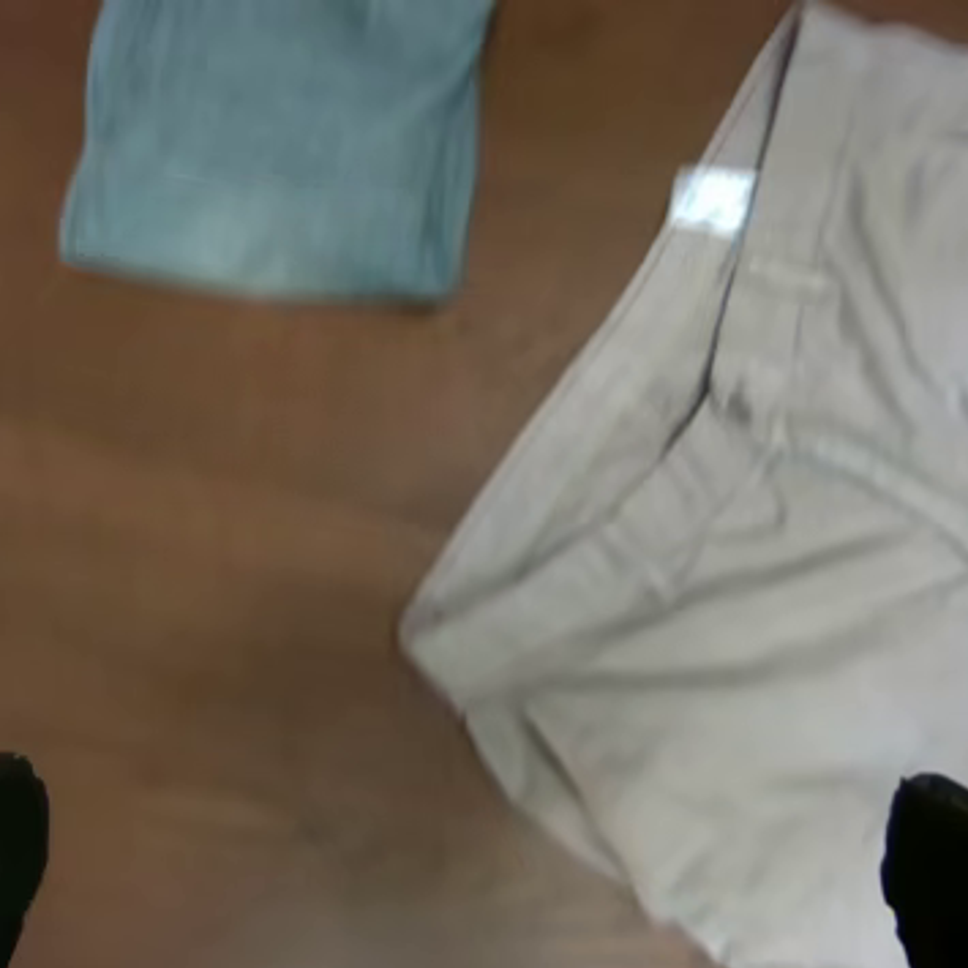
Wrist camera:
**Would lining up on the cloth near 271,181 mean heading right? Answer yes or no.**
No.

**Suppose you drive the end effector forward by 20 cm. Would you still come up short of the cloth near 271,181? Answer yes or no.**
Yes.

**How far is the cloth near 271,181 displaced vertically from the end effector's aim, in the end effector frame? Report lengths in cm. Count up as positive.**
+1.3

